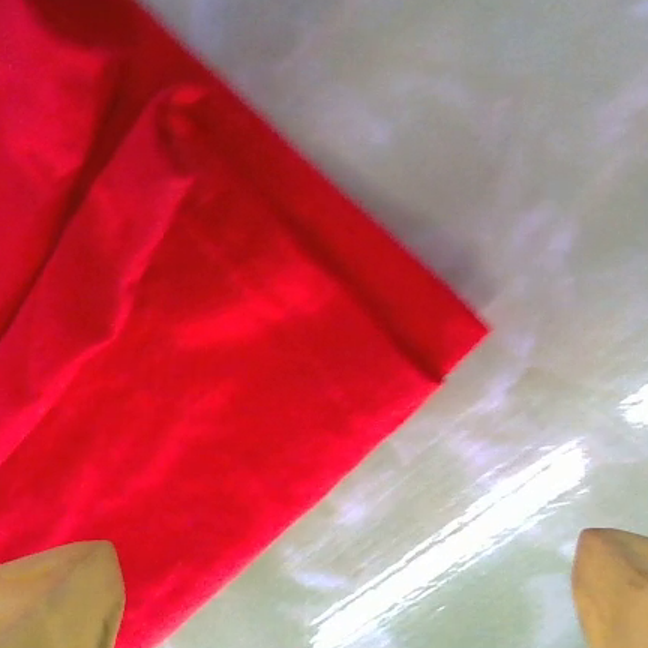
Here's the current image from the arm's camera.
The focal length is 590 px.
Please report the distance between the fingertips and the red cloth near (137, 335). Give it in millimeters.
88
